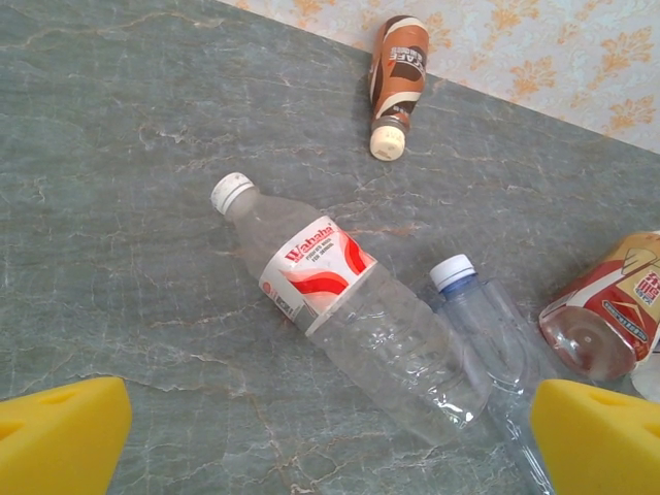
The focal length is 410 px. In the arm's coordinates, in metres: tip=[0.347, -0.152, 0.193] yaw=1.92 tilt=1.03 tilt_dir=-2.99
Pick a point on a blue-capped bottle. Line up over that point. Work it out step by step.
Blue-capped bottle: at (484, 324)
Where the gripper would land: (238, 456)
Gap right in the image ≈ 0.184 m
Gap up in the image ≈ 0.100 m
Image right, in the arm's axes = (cos(yaw), sin(yaw)) = (cos(1.92), sin(1.92)) = (-0.342, 0.940)
Image up, in the arm's axes = (-sin(yaw), cos(yaw)) = (-0.940, -0.342)
Move = gap right × image right + gap up × image up = 0.184 × (-0.342, 0.940) + 0.100 × (-0.940, -0.342) = (-0.157, 0.139) m
New position = tip + move = (0.347, -0.152) + (-0.157, 0.139) = (0.190, -0.013) m
Length of the move = √((-0.157)² + 0.139²) = 0.210 m
Lined up already (within 0.02 m)? 0.210 ≥ 0.02, so no
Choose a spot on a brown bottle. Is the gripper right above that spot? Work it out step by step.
Brown bottle: at (399, 72)
Where the gripper would land: (238, 456)
Gap right in the image ≈ 0.111 m
Gap up in the image ≈ 0.334 m
Image right, in the arm's axes = (cos(yaw), sin(yaw)) = (cos(1.92), sin(1.92)) = (-0.342, 0.940)
Image up, in the arm's axes = (-sin(yaw), cos(yaw)) = (-0.940, -0.342)
Move = gap right × image right + gap up × image up = 0.111 × (-0.342, 0.940) + 0.334 × (-0.940, -0.342) = (-0.352, -0.010) m
New position = tip + move = (0.347, -0.152) + (-0.352, -0.010) = (-0.005, -0.162) m
Length of the move = √((-0.352)² + (-0.010)²) = 0.352 m
Lined up (within 0.02 m)? 0.352 ≥ 0.02, so no
